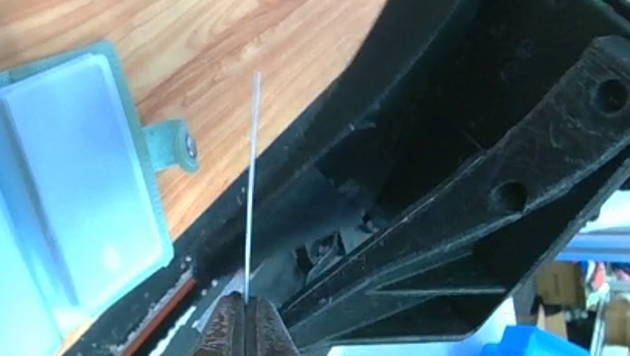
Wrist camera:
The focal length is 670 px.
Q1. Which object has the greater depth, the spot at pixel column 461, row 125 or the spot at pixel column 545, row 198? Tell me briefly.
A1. The spot at pixel column 461, row 125, it's more distant.

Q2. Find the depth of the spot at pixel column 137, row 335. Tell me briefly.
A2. It's 12.6 in away.

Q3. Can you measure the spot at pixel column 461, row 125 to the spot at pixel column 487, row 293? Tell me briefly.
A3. I'd say 2.0 in.

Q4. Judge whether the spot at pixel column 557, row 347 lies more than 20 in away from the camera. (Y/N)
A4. Y

